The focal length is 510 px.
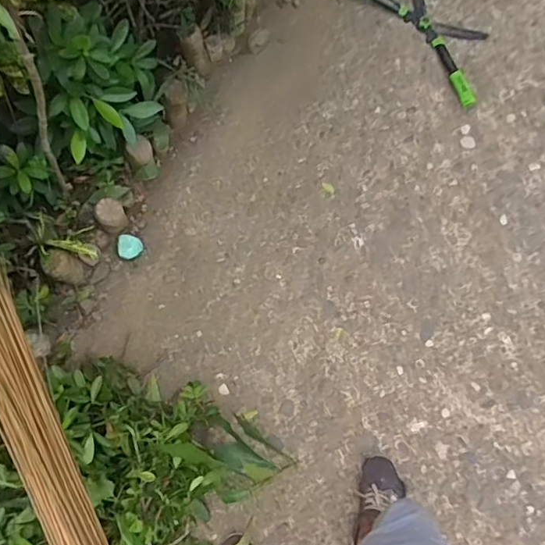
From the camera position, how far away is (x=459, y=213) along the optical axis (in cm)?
157.4

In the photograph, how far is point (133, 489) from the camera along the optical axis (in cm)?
114.8

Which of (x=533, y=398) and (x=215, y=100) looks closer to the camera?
(x=533, y=398)

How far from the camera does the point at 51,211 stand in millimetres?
1381

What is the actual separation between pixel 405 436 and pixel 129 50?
1200 mm

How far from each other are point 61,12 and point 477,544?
1590 mm

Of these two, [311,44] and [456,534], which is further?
[311,44]

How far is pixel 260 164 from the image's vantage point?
1.568m

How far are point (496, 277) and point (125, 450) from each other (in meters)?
1.138

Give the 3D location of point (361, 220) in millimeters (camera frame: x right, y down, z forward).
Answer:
(258, -148, 1540)

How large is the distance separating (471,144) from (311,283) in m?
0.676

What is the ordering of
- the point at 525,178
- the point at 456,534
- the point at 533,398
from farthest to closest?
the point at 525,178, the point at 533,398, the point at 456,534

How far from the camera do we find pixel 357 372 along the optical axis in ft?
4.578

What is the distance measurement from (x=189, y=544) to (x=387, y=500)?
496 mm

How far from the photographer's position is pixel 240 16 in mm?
1616

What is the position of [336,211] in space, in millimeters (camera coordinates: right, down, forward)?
(185, -177, 1541)

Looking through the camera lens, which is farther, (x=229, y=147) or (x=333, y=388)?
(x=229, y=147)

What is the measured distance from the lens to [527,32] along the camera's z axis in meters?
1.761

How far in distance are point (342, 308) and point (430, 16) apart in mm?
1020

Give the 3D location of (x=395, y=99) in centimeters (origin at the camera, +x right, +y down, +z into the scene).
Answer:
(37.5, -53.2, 166.7)

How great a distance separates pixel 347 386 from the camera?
1.383 metres

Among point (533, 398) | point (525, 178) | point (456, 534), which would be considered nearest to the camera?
point (456, 534)

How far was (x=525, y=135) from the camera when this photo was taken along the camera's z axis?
167.4 centimetres
